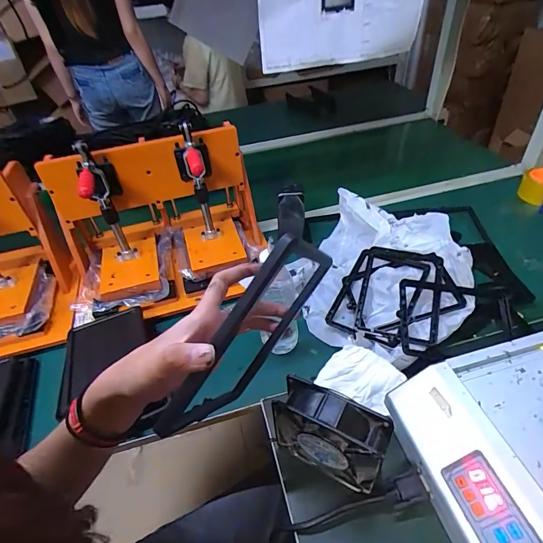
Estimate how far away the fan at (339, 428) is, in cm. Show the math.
Endpoints: (272, 405), (383, 461)
Real span ≈ 14.0 cm
Span in the image = √((383 - 272)² + (461 - 405)²) = 124 px
Focal length ≈ 360 px
Distance = focal length × real span / span in the image = 360 × 14.0 / 124 = 40.6 cm
